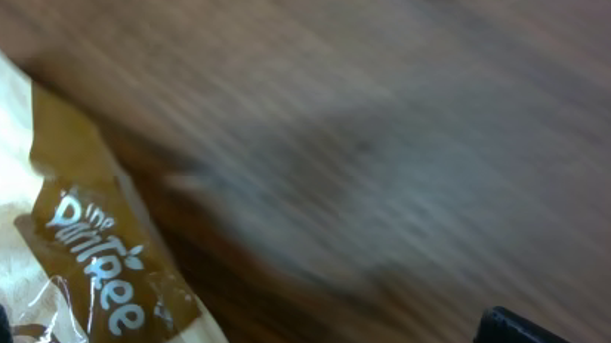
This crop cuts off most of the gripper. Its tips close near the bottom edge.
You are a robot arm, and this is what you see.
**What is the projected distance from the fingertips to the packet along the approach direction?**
0.046 m

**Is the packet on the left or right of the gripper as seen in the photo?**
Left

